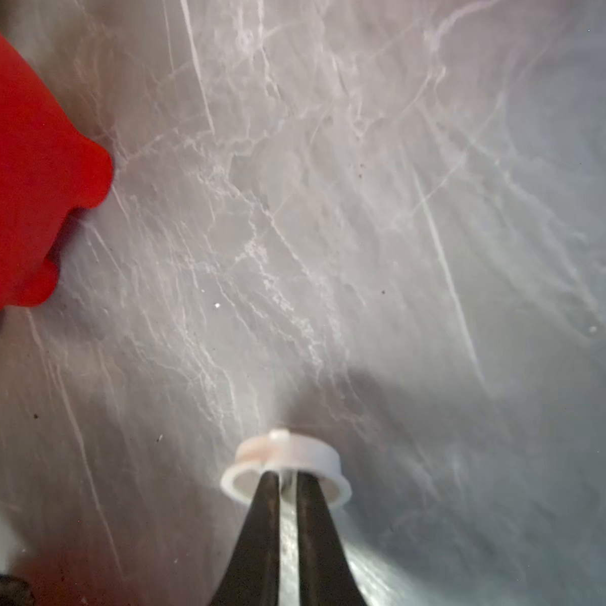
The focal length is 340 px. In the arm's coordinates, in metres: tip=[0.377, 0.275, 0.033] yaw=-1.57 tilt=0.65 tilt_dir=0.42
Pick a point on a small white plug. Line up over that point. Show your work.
Small white plug: pixel (288, 462)
Spot straight below the gripper: (291, 490)
Offset right in the image ≈ -0.002 m
Offset up in the image ≈ 0.007 m
Image right, in the arm's axes = (cos(yaw), sin(yaw)) = (cos(-1.57), sin(-1.57)) = (0.001, -1.000)
Image up, in the arm's axes = (-sin(yaw), cos(yaw)) = (1.000, 0.001)
Move = offset right × image right + offset up × image up = -0.002 × (0.001, -1.000) + 0.007 × (1.000, 0.001) = (0.007, 0.002) m
Goal = tip + move = (0.377, 0.275) + (0.007, 0.002) = (0.384, 0.277) m
Distance to move = √(0.007² + 0.002²) = 0.007 m
Lined up already (within 0.02 m)? 0.007 < 0.02, so yes
